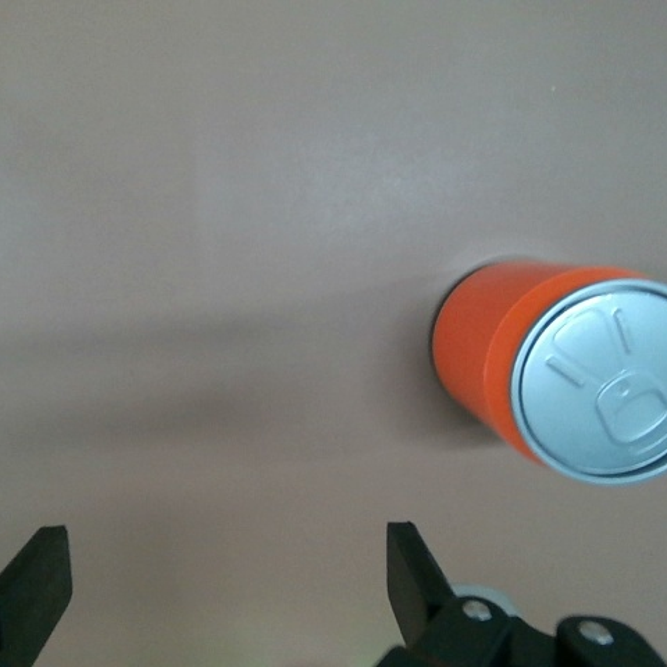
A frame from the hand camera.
Query: my fingertips and the can at <577, 361>: how far apart, in millimeters?
Result: approx. 363 mm
